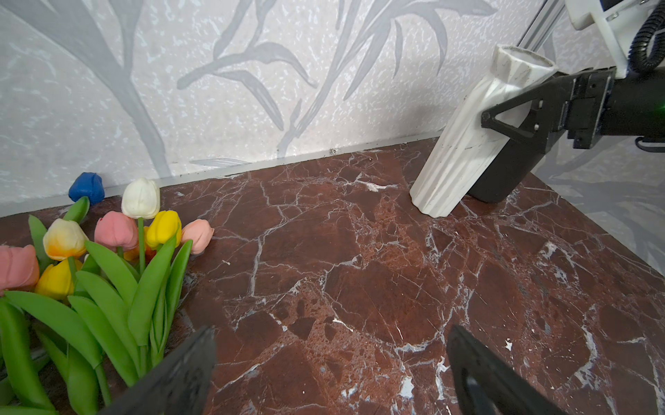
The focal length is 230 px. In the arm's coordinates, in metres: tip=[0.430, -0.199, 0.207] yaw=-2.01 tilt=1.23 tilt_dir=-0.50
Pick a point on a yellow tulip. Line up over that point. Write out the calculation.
Yellow tulip: at (167, 225)
Where the gripper would land: (297, 402)
Error right in the picture ≈ -0.167 m
Error up in the picture ≈ 0.146 m
Picture right, in the arm's axes = (cos(yaw), sin(yaw)) = (cos(-2.01), sin(-2.01)) = (-0.425, -0.905)
Picture up, in the arm's axes = (-sin(yaw), cos(yaw)) = (0.905, -0.425)
Move = error right * picture right + error up * picture up = -0.167 * (-0.425, -0.905) + 0.146 * (0.905, -0.425) = (0.203, 0.089) m
New position = tip + move = (0.430, -0.199) + (0.203, 0.089) = (0.633, -0.110) m
Distance to move = sqrt(0.203^2 + 0.089^2) = 0.222 m
Lined up before moving (within 0.02 m)? 0.222 >= 0.02, so no
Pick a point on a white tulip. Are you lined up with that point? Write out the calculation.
White tulip: at (142, 192)
Where the gripper would land: (297, 402)
Error right in the picture ≈ -0.196 m
Error up in the picture ≈ 0.169 m
Picture right, in the arm's axes = (cos(yaw), sin(yaw)) = (cos(-2.01), sin(-2.01)) = (-0.425, -0.905)
Picture up, in the arm's axes = (-sin(yaw), cos(yaw)) = (0.905, -0.425)
Move = error right * picture right + error up * picture up = -0.196 * (-0.425, -0.905) + 0.169 * (0.905, -0.425) = (0.236, 0.106) m
New position = tip + move = (0.430, -0.199) + (0.236, 0.106) = (0.666, -0.093) m
Distance to move = sqrt(0.236^2 + 0.106^2) = 0.259 m
Lined up (within 0.02 m)? 0.259 >= 0.02, so no
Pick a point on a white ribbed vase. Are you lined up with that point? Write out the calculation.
White ribbed vase: at (469, 144)
Where the gripper would land: (297, 402)
Error right in the picture ≈ 0.208 m
Error up in the picture ≈ 0.253 m
Picture right, in the arm's axes = (cos(yaw), sin(yaw)) = (cos(-2.01), sin(-2.01)) = (-0.425, -0.905)
Picture up, in the arm's axes = (-sin(yaw), cos(yaw)) = (0.905, -0.425)
Move = error right * picture right + error up * picture up = 0.208 * (-0.425, -0.905) + 0.253 * (0.905, -0.425) = (0.141, -0.296) m
New position = tip + move = (0.430, -0.199) + (0.141, -0.296) = (0.571, -0.495) m
Distance to move = sqrt(0.141^2 + (-0.296)^2) = 0.328 m
Lined up (within 0.02 m)? 0.328 >= 0.02, so no
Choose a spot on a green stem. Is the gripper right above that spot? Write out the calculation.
Green stem: at (142, 232)
Where the gripper would land: (297, 402)
Error right in the picture ≈ -0.188 m
Error up in the picture ≈ 0.135 m
Picture right, in the arm's axes = (cos(yaw), sin(yaw)) = (cos(-2.01), sin(-2.01)) = (-0.425, -0.905)
Picture up, in the arm's axes = (-sin(yaw), cos(yaw)) = (0.905, -0.425)
Move = error right * picture right + error up * picture up = -0.188 * (-0.425, -0.905) + 0.135 * (0.905, -0.425) = (0.202, 0.113) m
New position = tip + move = (0.430, -0.199) + (0.202, 0.113) = (0.632, -0.086) m
Distance to move = sqrt(0.202^2 + 0.113^2) = 0.231 m
Lined up (within 0.02 m)? 0.231 >= 0.02, so no
